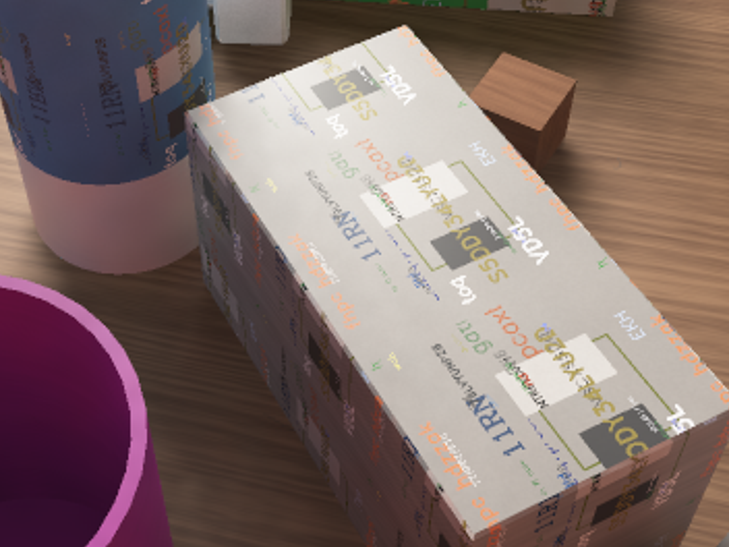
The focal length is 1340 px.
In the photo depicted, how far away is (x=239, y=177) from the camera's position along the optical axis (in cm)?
32.1

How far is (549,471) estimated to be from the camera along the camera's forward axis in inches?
10.81

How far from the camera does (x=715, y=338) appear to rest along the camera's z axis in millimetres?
384

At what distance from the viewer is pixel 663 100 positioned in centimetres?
44.0

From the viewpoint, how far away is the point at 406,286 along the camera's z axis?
30.2 cm

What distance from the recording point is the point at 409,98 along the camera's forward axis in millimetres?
338

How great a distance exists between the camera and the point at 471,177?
32.2cm
